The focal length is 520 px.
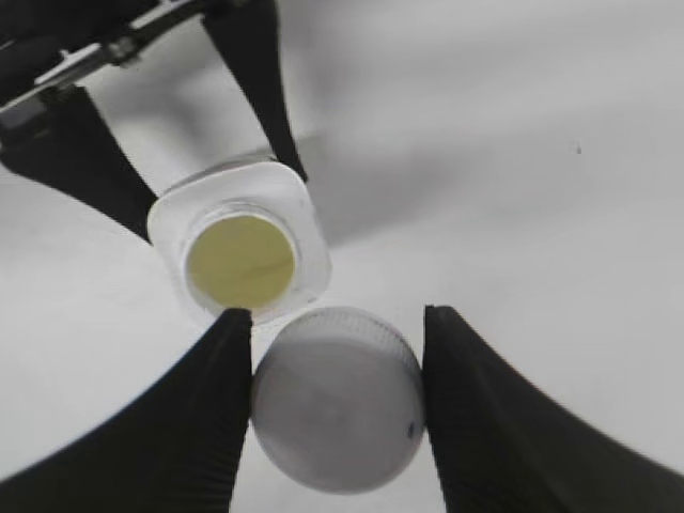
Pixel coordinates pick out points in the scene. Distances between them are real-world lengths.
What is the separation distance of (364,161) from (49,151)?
0.151 meters

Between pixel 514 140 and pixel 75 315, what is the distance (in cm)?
24.7

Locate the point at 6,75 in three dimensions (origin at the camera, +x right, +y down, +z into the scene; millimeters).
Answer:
(-92, -44, 144)

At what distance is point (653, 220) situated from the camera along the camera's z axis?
279 mm

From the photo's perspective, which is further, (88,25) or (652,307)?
(652,307)

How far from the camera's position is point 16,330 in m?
0.277

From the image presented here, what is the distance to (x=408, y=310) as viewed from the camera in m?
0.281

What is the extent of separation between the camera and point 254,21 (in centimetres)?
16.0

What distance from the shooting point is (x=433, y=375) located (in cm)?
10.8

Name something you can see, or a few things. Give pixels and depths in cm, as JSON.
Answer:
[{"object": "white ribbed cap", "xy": [336, 398], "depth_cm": 10.7}]

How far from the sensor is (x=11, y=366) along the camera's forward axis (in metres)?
0.279

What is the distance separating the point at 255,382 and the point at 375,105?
0.617 ft

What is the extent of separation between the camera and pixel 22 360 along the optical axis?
0.279 metres

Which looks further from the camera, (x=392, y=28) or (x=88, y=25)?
(x=392, y=28)

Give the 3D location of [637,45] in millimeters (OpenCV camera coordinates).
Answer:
(149, -97, 269)

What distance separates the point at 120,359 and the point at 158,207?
142 millimetres

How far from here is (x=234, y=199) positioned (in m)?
0.173
